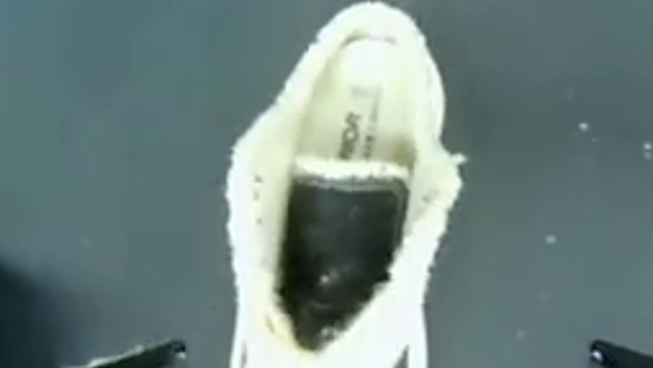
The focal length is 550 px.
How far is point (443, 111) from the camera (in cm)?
31.6
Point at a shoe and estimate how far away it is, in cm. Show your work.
Position in the image: (345, 181)
Edge pixels: (229, 239), (427, 271)
Apparent size = sqrt((427 - 229)**2 + (271 - 239)**2) = 201 px
Actual size ~ 7.9 cm
Depth = focal length * actual size / apparent size = 550 * 7.9 / 201 = 21.6 cm
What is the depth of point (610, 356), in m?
0.096
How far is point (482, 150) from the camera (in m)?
0.309
